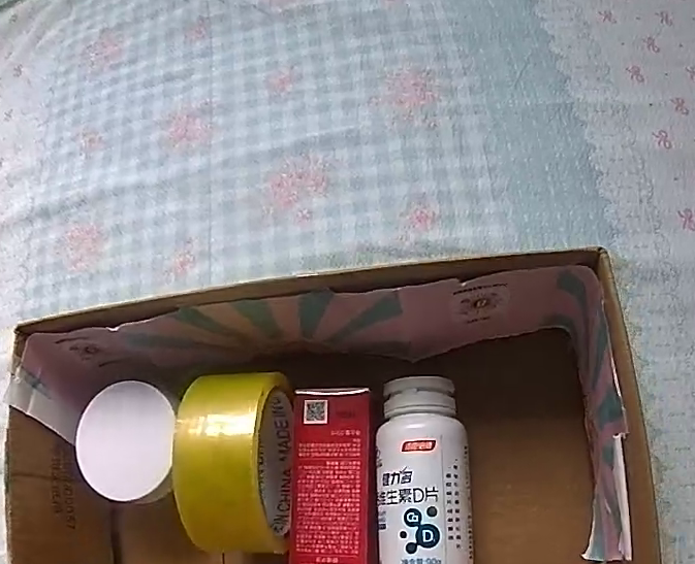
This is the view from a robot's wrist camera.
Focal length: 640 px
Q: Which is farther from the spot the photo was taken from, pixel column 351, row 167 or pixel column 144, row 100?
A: Pixel column 144, row 100.
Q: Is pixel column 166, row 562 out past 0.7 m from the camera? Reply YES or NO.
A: NO.
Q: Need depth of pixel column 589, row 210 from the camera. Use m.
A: 0.37 m.
